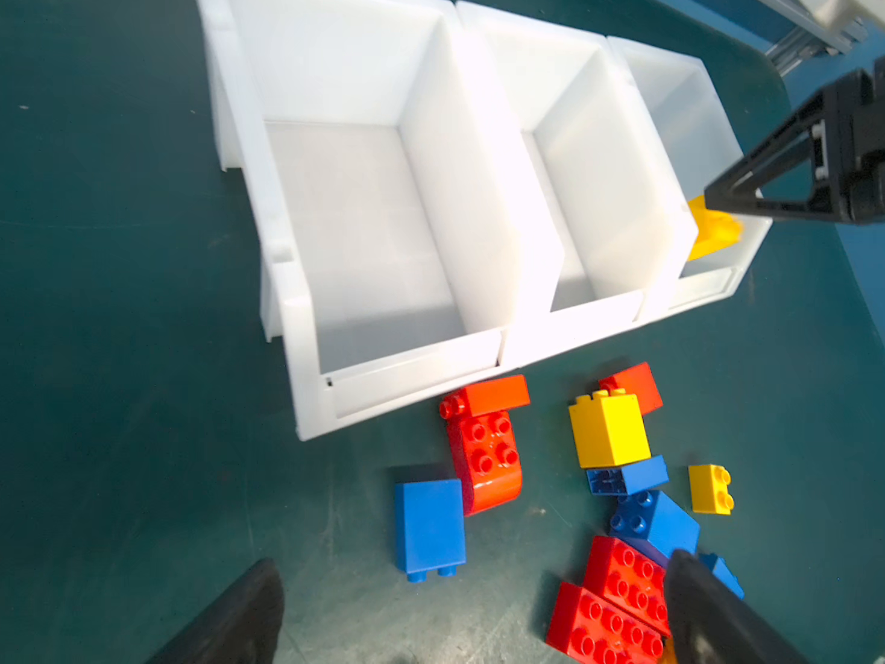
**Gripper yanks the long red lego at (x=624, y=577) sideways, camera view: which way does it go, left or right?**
left

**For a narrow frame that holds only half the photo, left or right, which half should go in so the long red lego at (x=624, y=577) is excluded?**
left

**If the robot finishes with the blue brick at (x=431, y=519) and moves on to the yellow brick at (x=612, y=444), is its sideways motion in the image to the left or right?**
right

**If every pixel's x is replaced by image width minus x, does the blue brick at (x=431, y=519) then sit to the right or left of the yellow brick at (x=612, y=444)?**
right

